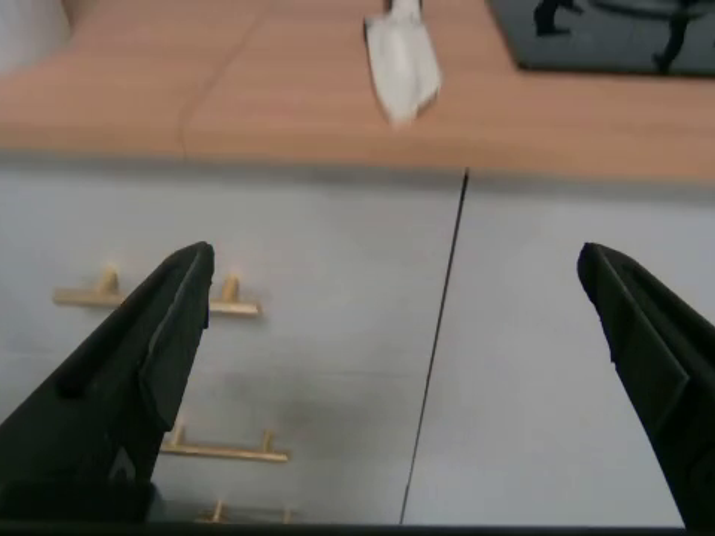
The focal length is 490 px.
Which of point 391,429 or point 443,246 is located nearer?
point 443,246

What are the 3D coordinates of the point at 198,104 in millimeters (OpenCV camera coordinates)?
(-80, -82, 246)

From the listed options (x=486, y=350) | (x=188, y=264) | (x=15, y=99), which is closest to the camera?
(x=188, y=264)

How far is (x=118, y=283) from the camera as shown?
0.330 meters

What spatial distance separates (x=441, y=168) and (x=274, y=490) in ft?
1.552

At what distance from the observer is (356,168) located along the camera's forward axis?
0.833ft

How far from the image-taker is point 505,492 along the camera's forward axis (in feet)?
1.775

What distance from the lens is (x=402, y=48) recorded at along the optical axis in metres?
0.282

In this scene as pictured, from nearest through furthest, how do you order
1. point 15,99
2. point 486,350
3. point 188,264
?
1. point 188,264
2. point 15,99
3. point 486,350

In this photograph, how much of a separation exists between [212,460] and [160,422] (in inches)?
18.76

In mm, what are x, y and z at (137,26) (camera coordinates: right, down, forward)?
(-153, -169, 340)

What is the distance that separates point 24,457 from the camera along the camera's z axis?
6.5 cm

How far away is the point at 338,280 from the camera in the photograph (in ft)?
1.032

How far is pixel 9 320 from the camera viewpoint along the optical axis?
365mm

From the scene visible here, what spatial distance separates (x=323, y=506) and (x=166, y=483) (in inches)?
7.49

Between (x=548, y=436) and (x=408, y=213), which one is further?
(x=548, y=436)

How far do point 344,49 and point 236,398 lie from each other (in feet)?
0.966

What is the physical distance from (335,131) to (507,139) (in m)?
0.082

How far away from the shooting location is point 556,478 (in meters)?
0.509

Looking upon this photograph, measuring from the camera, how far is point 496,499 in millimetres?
557

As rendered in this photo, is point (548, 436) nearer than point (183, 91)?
No

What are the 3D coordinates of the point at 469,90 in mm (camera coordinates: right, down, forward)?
(63, -100, 272)

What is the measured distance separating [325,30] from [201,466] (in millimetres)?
451
